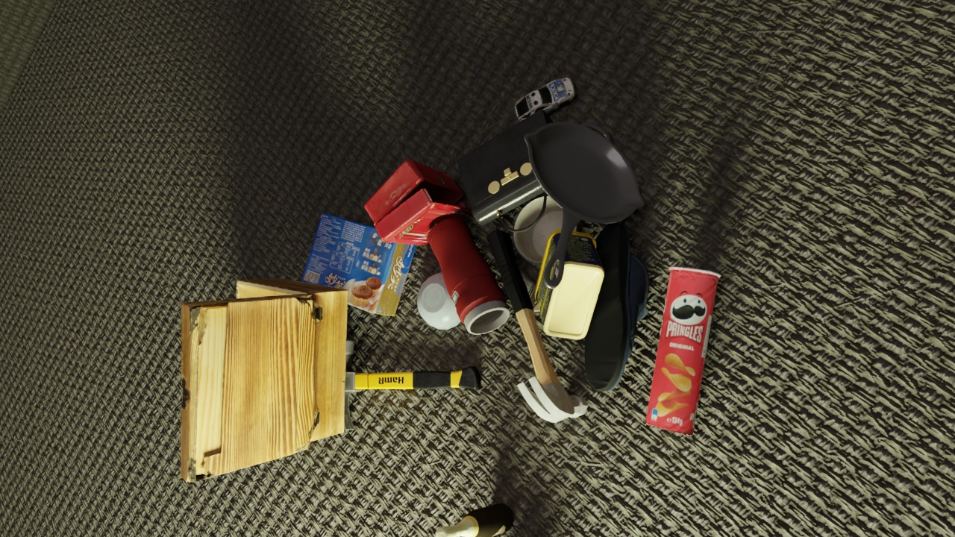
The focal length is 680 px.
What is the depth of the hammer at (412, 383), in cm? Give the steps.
Edges: (345, 379), (481, 384)
Actual size across the view ≈ 24.8 cm
Size in pixels = √((481 - 345)² + (384 - 379)²) = 136 px
Depth = focal length · actual size / size in pixels = 680 · 24.8 / 136 = 124.0 cm
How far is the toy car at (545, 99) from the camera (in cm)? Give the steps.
Edges: (515, 115), (574, 85)
Actual size across the view ≈ 11.4 cm
Size in pixels = √((574 - 515)² + (115 - 85)²) = 66 px
Depth = focal length · actual size / size in pixels = 680 · 11.4 / 66 = 117.5 cm
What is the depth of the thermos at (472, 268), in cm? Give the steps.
Edges: (443, 218), (493, 331)
Actual size across the view ≈ 21.2 cm
Size in pixels = √((493 - 443)² + (331 - 218)²) = 124 px
Depth = focal length · actual size / size in pixels = 680 · 21.2 / 124 = 116.3 cm
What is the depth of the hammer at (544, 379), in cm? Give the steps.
Edges: (488, 234), (572, 418)
Actual size across the view ≈ 32.2 cm
Size in pixels = √((572 - 488)² + (418 - 234)²) = 202 px
Depth = focal length · actual size / size in pixels = 680 · 32.2 / 202 = 108.4 cm
